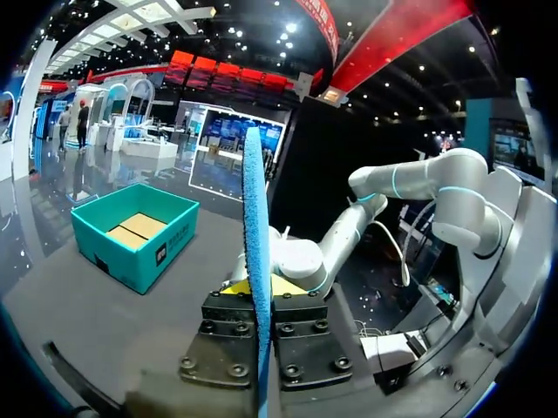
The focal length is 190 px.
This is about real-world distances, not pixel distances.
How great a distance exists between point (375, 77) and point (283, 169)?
4931mm

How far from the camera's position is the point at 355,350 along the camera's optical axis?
1.175 ft

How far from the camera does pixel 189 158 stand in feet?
16.513

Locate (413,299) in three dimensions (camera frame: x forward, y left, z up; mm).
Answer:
(1680, -1857, -1198)

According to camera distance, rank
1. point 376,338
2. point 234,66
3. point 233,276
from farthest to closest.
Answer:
point 234,66
point 376,338
point 233,276

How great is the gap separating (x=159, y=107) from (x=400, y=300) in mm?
7801

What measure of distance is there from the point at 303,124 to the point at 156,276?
1.956 meters

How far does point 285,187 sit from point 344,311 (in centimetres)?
173.8

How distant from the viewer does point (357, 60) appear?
3423 mm

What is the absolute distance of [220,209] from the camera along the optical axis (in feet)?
10.735

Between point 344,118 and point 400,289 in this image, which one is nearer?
point 344,118

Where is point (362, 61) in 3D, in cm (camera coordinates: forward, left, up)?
(331.7, -239.5, 394.9)

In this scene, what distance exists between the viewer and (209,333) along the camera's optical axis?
63 mm

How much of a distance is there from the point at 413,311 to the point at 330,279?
0.969 metres

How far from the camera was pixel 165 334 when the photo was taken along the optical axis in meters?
0.277

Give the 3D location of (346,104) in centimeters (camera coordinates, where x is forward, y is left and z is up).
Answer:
(547.3, -263.7, 374.3)

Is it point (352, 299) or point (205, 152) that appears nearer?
point (352, 299)

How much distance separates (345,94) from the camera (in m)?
5.118

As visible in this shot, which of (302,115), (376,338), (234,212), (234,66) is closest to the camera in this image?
(376,338)

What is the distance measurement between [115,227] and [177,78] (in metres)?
6.819

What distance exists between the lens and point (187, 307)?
37.5 cm

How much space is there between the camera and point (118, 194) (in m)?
0.492

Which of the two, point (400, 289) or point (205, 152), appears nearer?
point (400, 289)
